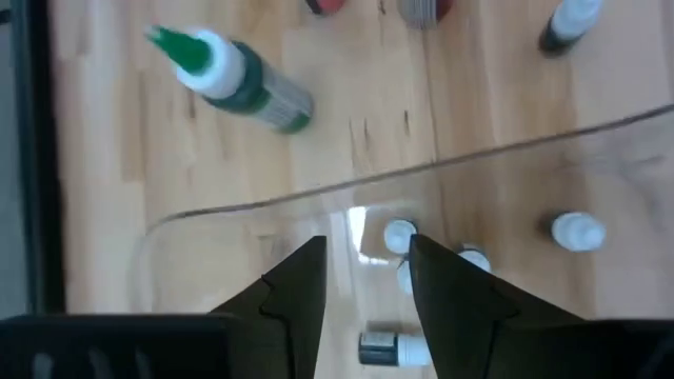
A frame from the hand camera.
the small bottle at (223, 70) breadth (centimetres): 3.2
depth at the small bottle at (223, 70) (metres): 0.148
